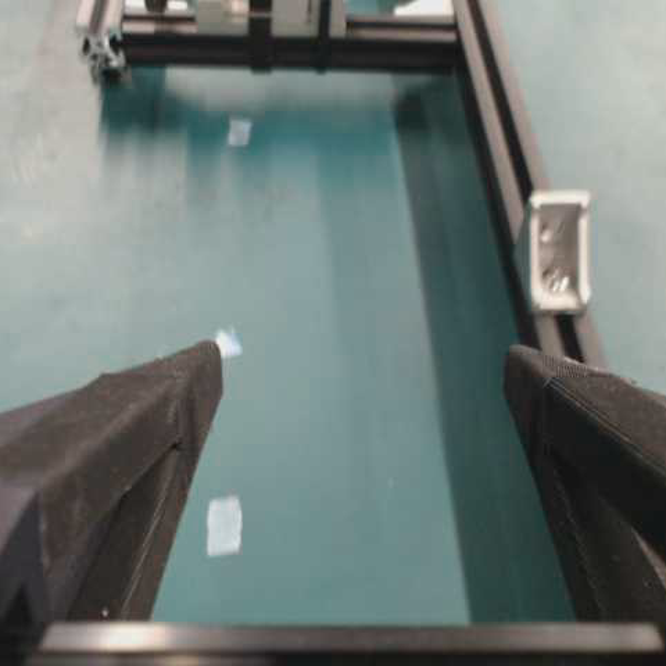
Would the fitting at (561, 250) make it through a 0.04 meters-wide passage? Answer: Yes.
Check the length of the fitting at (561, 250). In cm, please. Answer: ~3.9 centimeters.
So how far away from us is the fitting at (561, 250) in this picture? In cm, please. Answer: ~29.5 centimeters.
